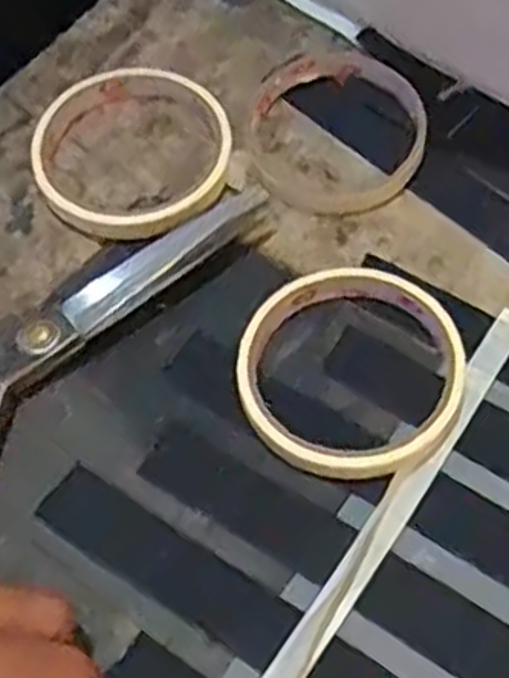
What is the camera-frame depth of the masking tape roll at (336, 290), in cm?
36.9
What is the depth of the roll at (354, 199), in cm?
43.0
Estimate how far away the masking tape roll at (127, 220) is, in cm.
41.8
